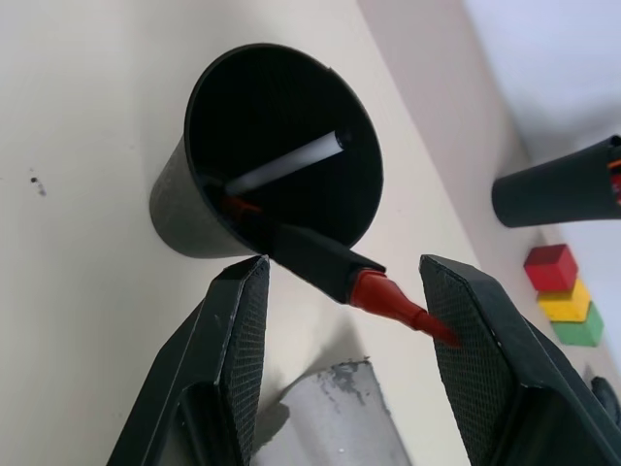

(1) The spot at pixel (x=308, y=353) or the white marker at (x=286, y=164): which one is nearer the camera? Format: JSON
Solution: {"value": "white marker at (x=286, y=164)"}
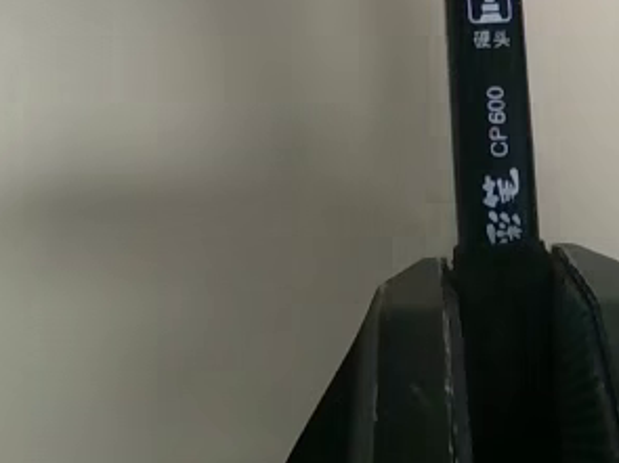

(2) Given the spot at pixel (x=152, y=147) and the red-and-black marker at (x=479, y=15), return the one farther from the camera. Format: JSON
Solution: {"value": "spot at pixel (x=152, y=147)"}
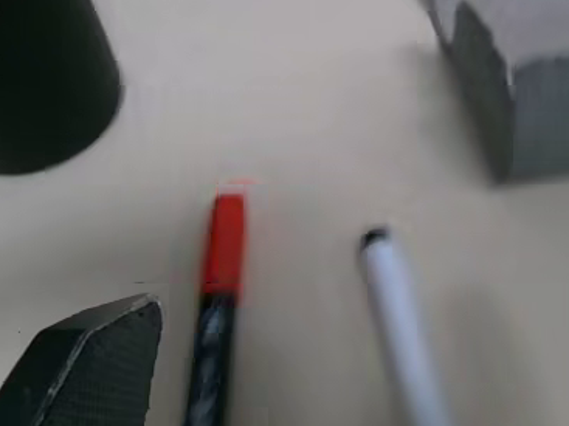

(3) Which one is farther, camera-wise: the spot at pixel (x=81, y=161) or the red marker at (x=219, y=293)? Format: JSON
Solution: {"value": "spot at pixel (x=81, y=161)"}
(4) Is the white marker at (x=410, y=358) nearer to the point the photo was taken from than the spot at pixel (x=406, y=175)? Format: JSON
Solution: {"value": true}
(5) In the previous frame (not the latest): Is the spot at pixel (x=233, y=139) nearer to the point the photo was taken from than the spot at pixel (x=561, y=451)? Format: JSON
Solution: {"value": false}
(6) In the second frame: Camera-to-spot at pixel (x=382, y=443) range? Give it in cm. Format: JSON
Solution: {"value_cm": 6.5}
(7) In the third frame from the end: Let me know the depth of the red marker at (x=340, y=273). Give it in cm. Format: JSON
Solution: {"value_cm": 10.9}
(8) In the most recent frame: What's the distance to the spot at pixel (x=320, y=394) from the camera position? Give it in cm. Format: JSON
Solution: {"value_cm": 13.5}
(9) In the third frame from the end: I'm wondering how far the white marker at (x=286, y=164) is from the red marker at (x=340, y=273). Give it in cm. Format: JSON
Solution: {"value_cm": 8.1}
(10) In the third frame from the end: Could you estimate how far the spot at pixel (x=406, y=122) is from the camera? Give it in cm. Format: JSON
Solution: {"value_cm": 35.8}
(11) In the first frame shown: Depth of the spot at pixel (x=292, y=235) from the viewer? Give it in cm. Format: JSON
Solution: {"value_cm": 13.3}
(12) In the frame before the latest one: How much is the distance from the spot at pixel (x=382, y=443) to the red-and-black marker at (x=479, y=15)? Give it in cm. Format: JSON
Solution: {"value_cm": 5.1}
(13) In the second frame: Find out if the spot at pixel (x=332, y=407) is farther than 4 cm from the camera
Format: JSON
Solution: {"value": true}
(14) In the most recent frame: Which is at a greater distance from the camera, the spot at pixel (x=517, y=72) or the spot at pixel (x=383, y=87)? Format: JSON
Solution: {"value": "spot at pixel (x=383, y=87)"}
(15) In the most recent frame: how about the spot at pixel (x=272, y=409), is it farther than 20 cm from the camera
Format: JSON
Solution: {"value": false}
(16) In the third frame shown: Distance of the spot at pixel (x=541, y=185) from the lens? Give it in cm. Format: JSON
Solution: {"value_cm": 16.1}
